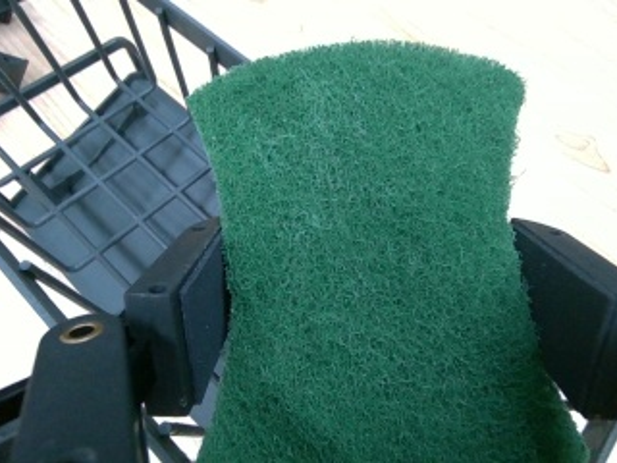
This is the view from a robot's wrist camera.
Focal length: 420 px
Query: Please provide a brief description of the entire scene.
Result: A rough-textured green scouring pad is held between two dark gripper jaws and fills the centre of the view. A dark wire basket stands behind it on the left. The surface beneath is pale and appears to be light wood.
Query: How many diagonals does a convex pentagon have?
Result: A convex pentagon has five diagonals.
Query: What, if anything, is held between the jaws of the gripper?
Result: A green scouring pad
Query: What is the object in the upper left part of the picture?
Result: A dark wire basket
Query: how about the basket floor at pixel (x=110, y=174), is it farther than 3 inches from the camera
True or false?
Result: true
